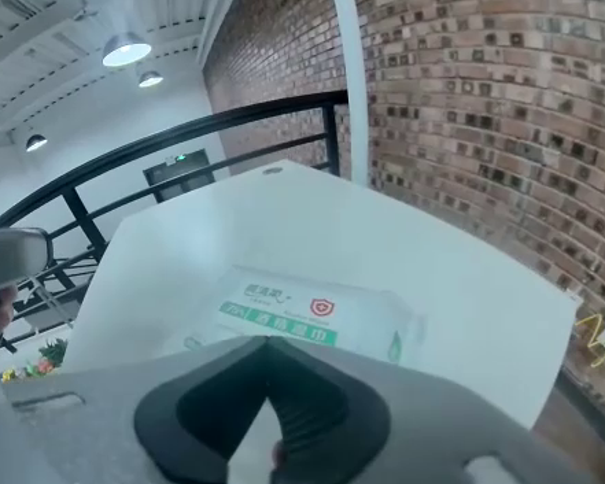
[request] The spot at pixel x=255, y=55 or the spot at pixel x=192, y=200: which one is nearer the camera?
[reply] The spot at pixel x=192, y=200.
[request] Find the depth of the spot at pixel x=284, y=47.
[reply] 4.2 ft.
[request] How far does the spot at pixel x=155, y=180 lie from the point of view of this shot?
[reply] 15.9 ft.
